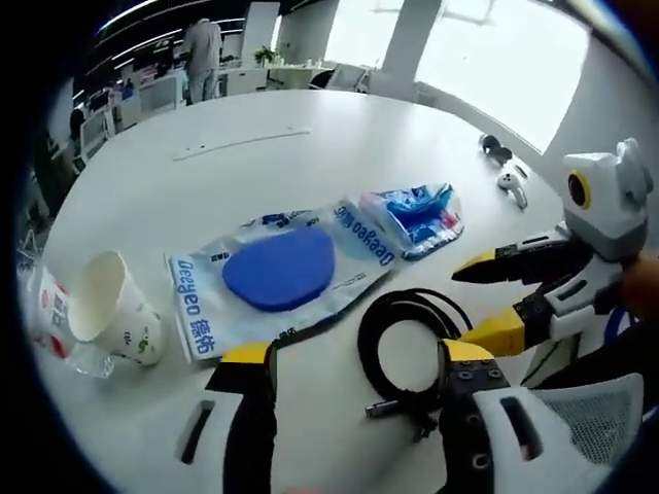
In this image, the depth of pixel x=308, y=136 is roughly 16in.
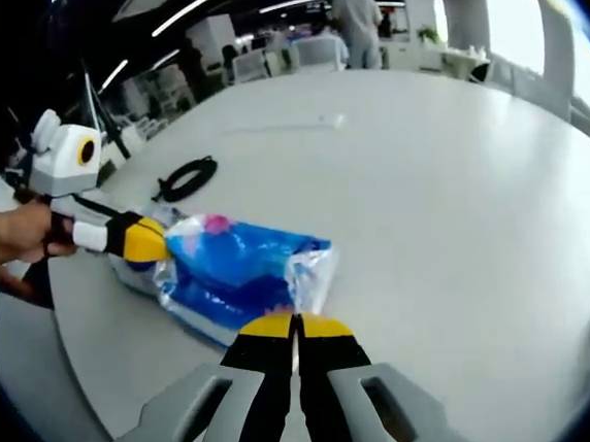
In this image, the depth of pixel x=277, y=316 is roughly 4in.
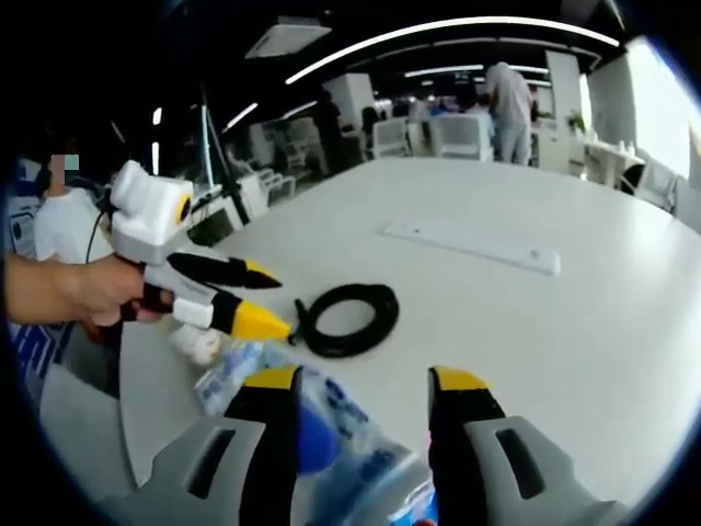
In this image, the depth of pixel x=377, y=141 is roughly 96in.
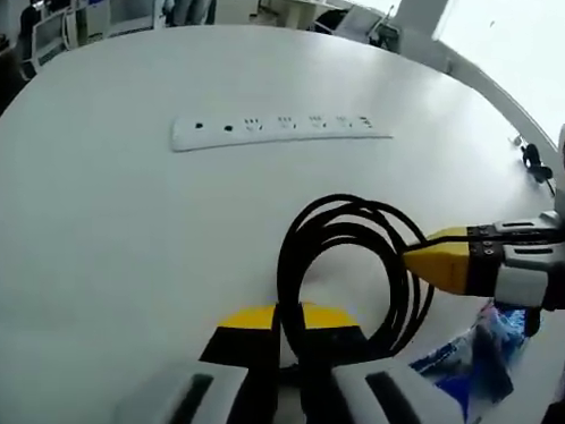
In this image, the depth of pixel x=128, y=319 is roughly 5in.
